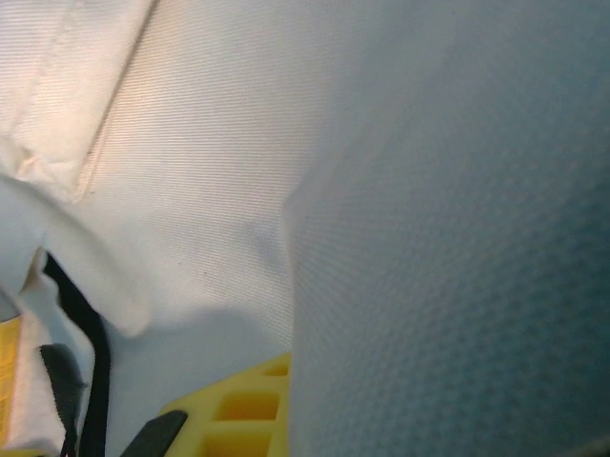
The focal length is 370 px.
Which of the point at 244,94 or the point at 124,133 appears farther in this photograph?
the point at 124,133

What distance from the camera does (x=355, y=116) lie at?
104mm

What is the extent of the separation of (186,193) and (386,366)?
10.9cm

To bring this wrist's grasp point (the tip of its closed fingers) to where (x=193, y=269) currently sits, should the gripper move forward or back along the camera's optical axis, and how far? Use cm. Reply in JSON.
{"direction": "forward", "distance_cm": 5.1}

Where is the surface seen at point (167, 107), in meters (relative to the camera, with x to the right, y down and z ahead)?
(-0.052, -0.047, 0.139)

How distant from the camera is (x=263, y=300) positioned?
0.419ft

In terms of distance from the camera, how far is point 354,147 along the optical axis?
0.10 m

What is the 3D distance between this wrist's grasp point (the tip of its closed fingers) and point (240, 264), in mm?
52

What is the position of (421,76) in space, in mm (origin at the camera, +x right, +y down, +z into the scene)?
(28, -37, 89)

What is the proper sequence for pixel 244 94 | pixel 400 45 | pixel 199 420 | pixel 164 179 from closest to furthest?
pixel 199 420 → pixel 400 45 → pixel 244 94 → pixel 164 179

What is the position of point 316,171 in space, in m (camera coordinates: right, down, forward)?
(0.003, -0.018, 0.111)

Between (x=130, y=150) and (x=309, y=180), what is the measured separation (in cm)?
8.4

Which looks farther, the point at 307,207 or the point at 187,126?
the point at 187,126

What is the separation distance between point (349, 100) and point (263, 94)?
30 mm

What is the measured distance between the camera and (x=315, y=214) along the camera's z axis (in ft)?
0.34

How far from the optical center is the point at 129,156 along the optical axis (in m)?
0.15

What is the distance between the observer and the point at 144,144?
0.484ft

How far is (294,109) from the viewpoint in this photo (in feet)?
0.38

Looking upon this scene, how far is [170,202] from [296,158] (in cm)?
5.9

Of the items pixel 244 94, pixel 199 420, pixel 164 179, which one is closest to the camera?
pixel 199 420

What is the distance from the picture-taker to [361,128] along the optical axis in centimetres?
10.2

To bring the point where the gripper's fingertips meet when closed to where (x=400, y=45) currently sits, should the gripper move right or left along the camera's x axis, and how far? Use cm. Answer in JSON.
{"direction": "right", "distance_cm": 2.3}

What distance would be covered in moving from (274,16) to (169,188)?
73 millimetres

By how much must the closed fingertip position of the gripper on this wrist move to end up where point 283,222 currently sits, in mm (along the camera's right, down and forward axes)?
(-9, -38, 26)

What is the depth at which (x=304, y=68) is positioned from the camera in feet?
0.37

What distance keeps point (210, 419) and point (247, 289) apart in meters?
0.07

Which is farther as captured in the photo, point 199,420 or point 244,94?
point 244,94
